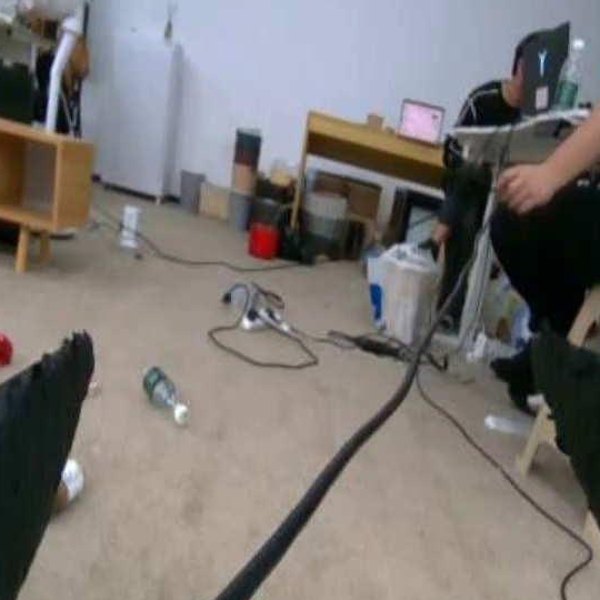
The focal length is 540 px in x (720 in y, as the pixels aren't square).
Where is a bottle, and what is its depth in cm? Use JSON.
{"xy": [161, 392], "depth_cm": 127.6}
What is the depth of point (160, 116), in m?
4.62
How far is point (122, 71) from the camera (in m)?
4.55
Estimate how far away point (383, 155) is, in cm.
384.5
